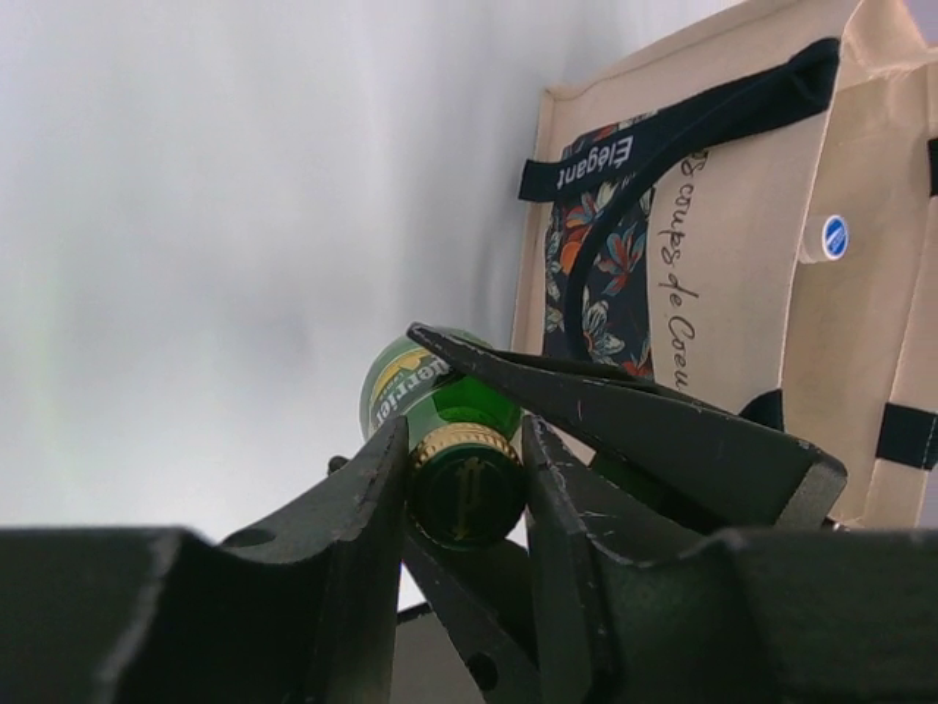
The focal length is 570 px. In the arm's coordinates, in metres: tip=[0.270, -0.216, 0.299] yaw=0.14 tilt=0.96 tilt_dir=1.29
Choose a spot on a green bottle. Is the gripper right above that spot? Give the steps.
Green bottle: at (466, 483)
Where the gripper would land: (466, 424)
Offset right in the image ≈ -0.009 m
Offset up in the image ≈ -0.010 m
Image right, in the arm's axes = (cos(yaw), sin(yaw)) = (cos(0.14), sin(0.14)) = (0.990, 0.140)
Image up, in the arm's axes = (-sin(yaw), cos(yaw)) = (-0.140, 0.990)
Move = offset right × image right + offset up × image up = -0.009 × (0.990, 0.140) + (-0.010) × (-0.140, 0.990) = (-0.008, -0.011) m
New position = tip + move = (0.270, -0.216) + (-0.008, -0.011) = (0.262, -0.227) m
Distance to move = √((-0.008)² + (-0.011)²) = 0.014 m
Lined up (within 0.02 m)? 0.014 < 0.02, so yes
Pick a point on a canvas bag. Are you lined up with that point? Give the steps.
Canvas bag: at (701, 299)
Where the gripper would land: (466, 424)
Offset right in the image ≈ 0.202 m
Offset up in the image ≈ 0.041 m
Image right, in the arm's axes = (cos(yaw), sin(yaw)) = (cos(0.14), sin(0.14)) = (0.990, 0.140)
Image up, in the arm's axes = (-sin(yaw), cos(yaw)) = (-0.140, 0.990)
Move = offset right × image right + offset up × image up = 0.202 × (0.990, 0.140) + 0.041 × (-0.140, 0.990) = (0.194, 0.069) m
New position = tip + move = (0.270, -0.216) + (0.194, 0.069) = (0.464, -0.147) m
Distance to move = √(0.194² + 0.069²) = 0.206 m
Lined up (within 0.02 m)? 0.206 ≥ 0.02, so no
